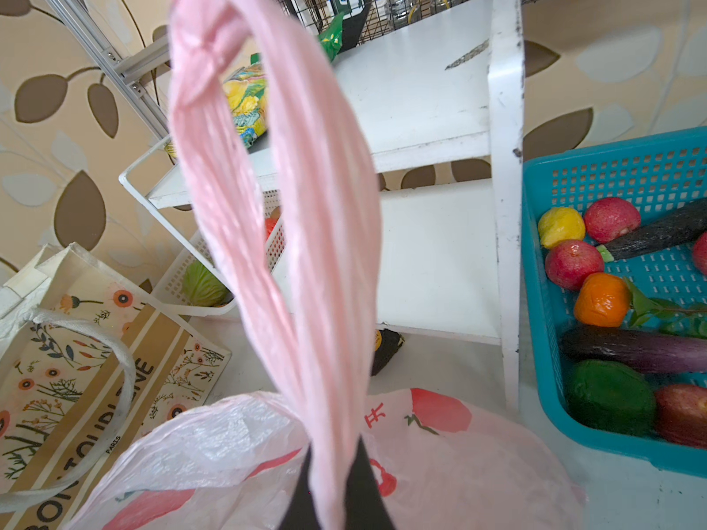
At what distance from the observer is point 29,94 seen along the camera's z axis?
0.481m

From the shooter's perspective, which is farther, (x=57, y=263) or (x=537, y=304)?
(x=57, y=263)

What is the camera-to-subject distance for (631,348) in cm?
31.9

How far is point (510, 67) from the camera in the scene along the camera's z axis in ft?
0.353

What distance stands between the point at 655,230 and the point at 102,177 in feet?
3.028

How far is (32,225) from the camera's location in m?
0.485

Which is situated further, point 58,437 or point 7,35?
point 7,35

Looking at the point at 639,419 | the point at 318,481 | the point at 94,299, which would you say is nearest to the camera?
the point at 318,481

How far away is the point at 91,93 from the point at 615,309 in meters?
0.916

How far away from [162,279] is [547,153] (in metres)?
0.768

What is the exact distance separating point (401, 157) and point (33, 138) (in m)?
0.697

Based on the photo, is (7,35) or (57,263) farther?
(7,35)

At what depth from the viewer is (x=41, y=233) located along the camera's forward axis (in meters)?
0.496

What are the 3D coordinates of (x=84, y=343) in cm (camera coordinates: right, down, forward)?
(-36.4, 9.9, 38.2)

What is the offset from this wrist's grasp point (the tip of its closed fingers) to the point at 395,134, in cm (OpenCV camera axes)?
(2.8, -11.1, 5.8)

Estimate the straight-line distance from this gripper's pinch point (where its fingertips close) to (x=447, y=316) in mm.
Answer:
202

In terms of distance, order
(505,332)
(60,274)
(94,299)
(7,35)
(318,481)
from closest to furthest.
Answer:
(318,481) → (505,332) → (60,274) → (94,299) → (7,35)

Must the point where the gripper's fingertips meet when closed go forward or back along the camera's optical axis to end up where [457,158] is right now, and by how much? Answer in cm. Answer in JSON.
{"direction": "forward", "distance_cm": 4.4}

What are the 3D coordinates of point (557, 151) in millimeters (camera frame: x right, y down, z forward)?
(328, -173, 496)

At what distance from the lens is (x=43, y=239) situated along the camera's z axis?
0.499 metres

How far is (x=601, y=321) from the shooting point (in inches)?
13.47

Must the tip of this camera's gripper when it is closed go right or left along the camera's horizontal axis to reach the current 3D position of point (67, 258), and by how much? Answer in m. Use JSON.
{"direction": "left", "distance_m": 0.361}

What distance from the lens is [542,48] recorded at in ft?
1.324

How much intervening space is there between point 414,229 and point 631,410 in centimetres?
24.6

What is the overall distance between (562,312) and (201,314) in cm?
54.2

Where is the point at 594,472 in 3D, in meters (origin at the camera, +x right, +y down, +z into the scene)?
(0.229, 0.187, 0.304)

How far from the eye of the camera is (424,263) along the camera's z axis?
1.053ft
